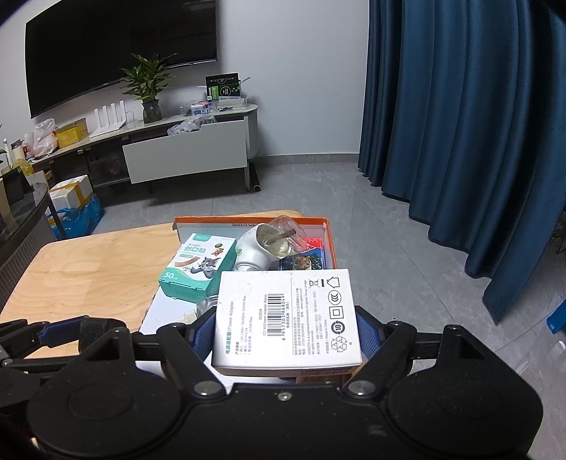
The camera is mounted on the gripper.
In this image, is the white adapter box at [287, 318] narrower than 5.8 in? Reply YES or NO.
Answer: YES
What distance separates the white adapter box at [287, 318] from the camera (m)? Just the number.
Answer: 0.121
